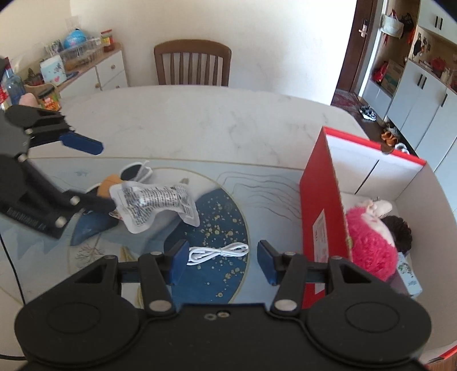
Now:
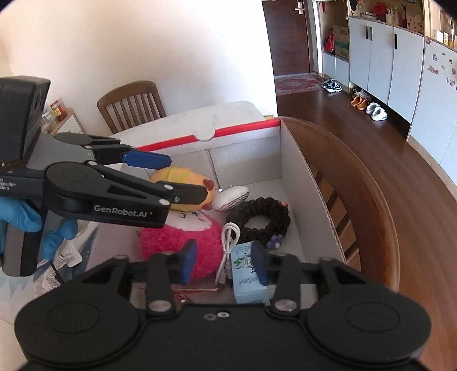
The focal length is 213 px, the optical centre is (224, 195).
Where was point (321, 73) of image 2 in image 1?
[360, 97]
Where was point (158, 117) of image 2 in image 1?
[219, 84]
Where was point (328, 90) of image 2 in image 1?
[364, 116]
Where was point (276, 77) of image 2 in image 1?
hidden
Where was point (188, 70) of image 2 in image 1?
[261, 50]
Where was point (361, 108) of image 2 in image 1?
[390, 144]
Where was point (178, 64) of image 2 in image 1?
[255, 41]
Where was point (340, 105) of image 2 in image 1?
[371, 134]
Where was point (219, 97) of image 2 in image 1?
[280, 87]
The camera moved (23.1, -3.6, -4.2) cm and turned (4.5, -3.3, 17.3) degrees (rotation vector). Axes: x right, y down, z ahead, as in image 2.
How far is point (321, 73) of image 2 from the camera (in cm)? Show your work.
Match in image 1: (360, 97)
Lens distortion: too large to triangulate
Depth by eye ≈ 234.9 cm
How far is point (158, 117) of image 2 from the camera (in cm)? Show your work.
Match in image 1: (219, 84)
Lens distortion: too large to triangulate
Depth by eye ≈ 108.0 cm
